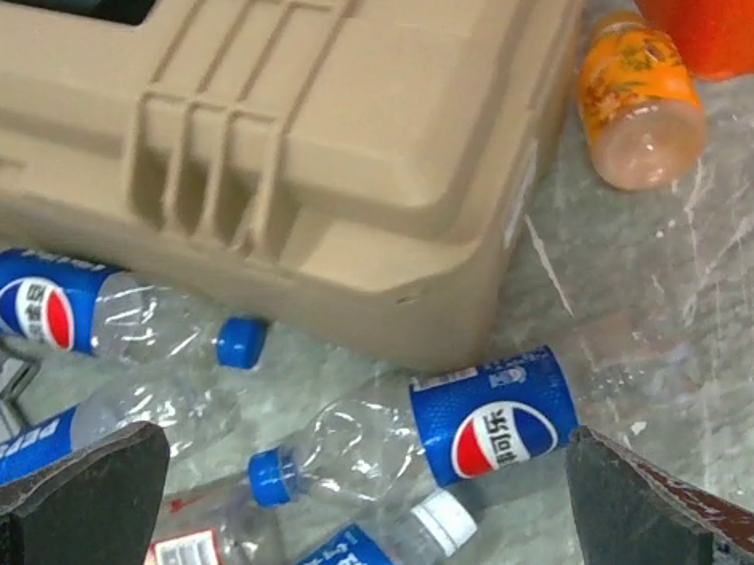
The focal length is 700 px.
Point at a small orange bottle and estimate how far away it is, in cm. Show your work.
Pixel: (642, 114)
Opposite edges: (579, 113), (693, 85)
Span in the image = √((693 - 579)² + (113 - 85)²) = 117 px
True span ≈ 6.2 cm
Depth = focal length · true span / span in the image = 700 · 6.2 / 117 = 37.1 cm
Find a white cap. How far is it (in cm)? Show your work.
Pixel: (438, 511)
Opposite edges: (428, 498), (464, 543)
Span in the image = √((464 - 428)² + (543 - 498)²) = 58 px
True span ≈ 2.9 cm
Depth = focal length · true span / span in the image = 700 · 2.9 / 58 = 35.0 cm
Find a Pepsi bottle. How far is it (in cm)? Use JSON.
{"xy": [453, 424], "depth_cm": 34.0}
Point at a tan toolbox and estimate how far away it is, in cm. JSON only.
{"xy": [278, 146], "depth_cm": 22.0}
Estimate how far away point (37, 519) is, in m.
0.095
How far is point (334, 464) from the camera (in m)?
0.359
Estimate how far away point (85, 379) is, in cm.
45.6
